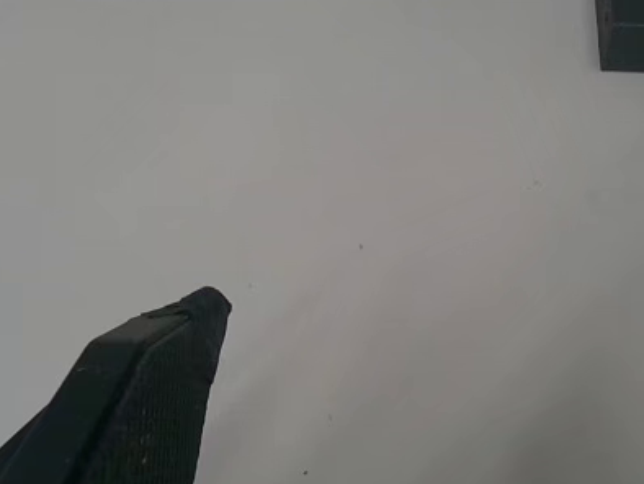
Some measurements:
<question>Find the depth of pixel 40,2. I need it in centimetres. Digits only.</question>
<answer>28.8</answer>
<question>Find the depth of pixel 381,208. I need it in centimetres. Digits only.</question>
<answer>19.0</answer>
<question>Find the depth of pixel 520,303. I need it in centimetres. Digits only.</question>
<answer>16.3</answer>
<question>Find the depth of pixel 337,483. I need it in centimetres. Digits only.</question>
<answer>14.4</answer>
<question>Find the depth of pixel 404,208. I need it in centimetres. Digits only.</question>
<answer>18.9</answer>
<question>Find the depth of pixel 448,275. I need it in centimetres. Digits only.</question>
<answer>17.3</answer>
